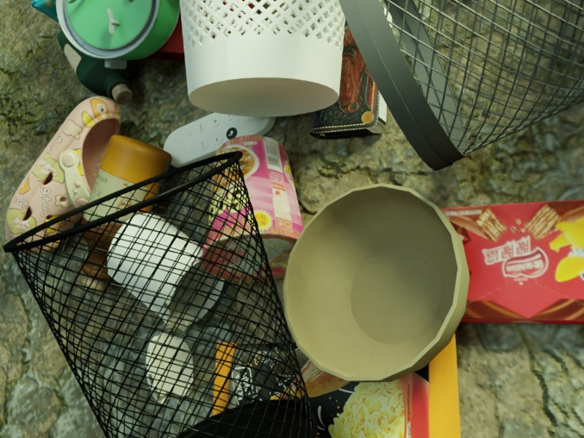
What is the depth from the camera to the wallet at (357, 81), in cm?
74.2
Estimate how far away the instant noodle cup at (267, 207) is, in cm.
71.6
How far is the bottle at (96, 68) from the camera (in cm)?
92.2
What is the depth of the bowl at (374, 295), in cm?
61.4
